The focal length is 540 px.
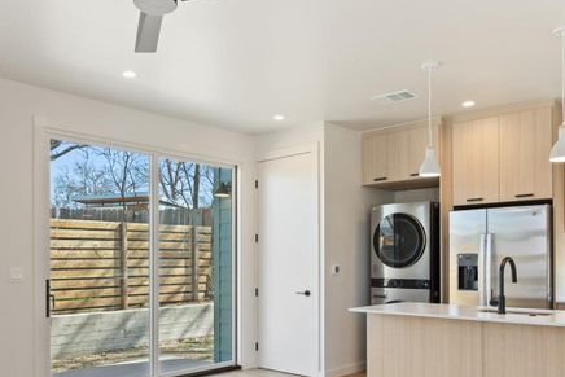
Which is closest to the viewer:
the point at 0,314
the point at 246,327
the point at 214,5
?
the point at 214,5

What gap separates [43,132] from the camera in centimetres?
442

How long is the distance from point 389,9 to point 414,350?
2.23 m

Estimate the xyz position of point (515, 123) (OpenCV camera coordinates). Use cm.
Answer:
(210, -55, 524)

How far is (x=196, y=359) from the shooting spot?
5.49m

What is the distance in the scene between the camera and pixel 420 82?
4.57m

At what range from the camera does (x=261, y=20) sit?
3.33 meters

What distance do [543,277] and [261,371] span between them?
2897 millimetres

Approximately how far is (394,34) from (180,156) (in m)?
2.62

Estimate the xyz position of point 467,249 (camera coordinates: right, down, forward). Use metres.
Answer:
(1.74, 0.60, 5.24)

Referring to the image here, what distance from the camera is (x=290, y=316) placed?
5.66 m

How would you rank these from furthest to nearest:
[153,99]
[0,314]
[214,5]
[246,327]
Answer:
[246,327] > [153,99] > [0,314] > [214,5]

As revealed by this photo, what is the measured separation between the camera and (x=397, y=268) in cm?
571

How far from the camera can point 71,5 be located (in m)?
3.09

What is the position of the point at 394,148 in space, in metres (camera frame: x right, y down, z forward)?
(1.16, -0.39, 5.91)

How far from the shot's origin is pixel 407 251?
5660mm

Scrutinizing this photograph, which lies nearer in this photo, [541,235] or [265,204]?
[541,235]

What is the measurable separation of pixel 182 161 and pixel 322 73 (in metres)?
1.92

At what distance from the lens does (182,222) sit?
5.47 meters

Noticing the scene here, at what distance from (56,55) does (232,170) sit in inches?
103

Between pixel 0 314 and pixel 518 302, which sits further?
pixel 518 302

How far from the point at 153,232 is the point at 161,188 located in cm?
46

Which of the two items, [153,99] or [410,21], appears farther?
[153,99]
